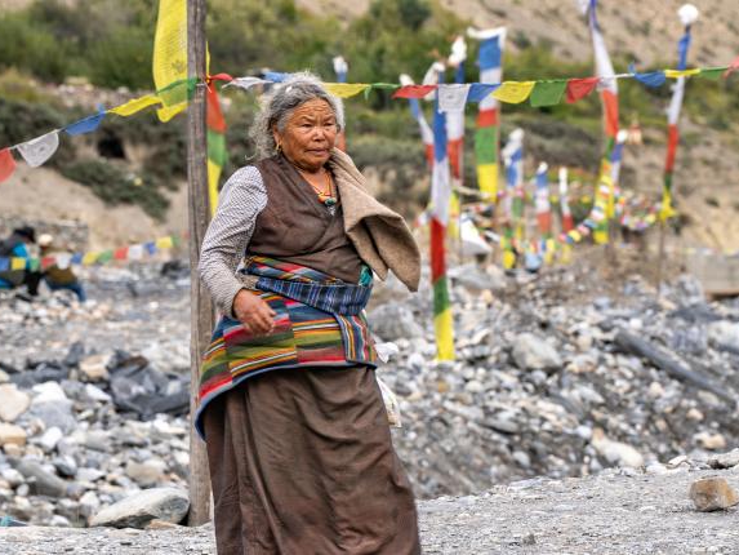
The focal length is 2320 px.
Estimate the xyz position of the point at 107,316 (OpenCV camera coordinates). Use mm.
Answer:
(-2981, 448, 26466)

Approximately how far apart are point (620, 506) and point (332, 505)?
9.27 feet

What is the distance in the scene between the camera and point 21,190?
46.9 meters

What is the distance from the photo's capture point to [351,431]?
632 centimetres

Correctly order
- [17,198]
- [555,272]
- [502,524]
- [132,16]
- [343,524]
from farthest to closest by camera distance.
1. [132,16]
2. [17,198]
3. [555,272]
4. [502,524]
5. [343,524]

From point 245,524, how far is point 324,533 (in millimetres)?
213

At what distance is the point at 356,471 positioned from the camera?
6279mm

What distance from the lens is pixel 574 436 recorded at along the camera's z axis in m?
17.0

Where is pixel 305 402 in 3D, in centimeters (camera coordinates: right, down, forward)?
(-18, 34, 632)

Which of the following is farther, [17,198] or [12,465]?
[17,198]

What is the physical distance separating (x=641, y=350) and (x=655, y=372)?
52 cm

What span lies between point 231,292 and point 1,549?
2.36m

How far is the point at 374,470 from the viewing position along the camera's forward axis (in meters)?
6.35

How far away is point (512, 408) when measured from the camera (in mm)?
17623

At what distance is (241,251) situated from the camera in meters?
6.52

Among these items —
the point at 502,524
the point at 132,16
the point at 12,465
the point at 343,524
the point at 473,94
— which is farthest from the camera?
the point at 132,16

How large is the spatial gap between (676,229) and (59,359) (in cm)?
4388

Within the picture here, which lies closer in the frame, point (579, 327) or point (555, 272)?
point (579, 327)

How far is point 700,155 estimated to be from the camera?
71.7 m

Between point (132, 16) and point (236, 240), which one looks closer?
point (236, 240)

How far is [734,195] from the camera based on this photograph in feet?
220

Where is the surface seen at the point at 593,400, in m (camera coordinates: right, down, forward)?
(1.81, 0.99, 18.64)

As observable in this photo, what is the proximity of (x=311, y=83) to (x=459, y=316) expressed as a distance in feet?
57.9
